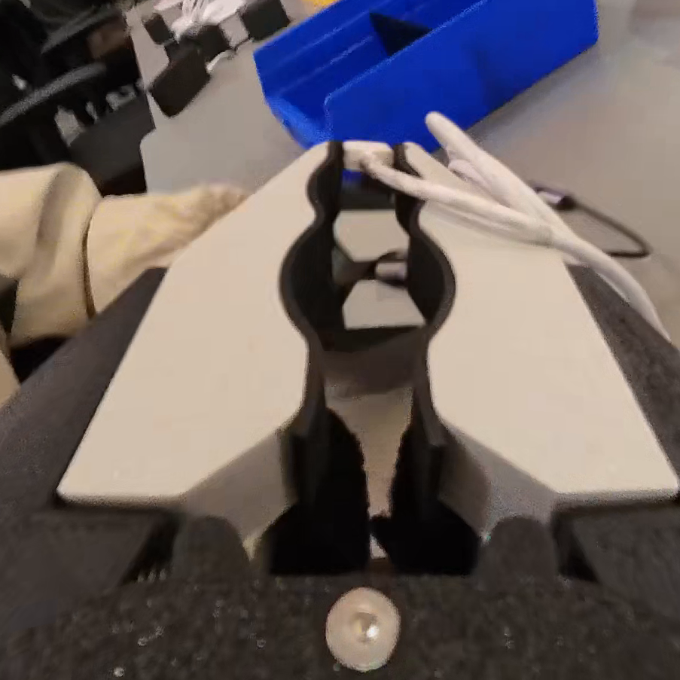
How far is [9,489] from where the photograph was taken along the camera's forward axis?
71 millimetres

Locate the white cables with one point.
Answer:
(480, 203)

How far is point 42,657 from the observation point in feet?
0.184

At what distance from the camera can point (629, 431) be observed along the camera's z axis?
72 millimetres

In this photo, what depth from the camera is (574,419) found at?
7.3 centimetres

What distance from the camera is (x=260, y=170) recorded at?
0.641 m

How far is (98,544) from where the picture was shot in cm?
6.7

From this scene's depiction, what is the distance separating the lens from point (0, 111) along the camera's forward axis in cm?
137.8

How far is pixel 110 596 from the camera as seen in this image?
2.34 inches
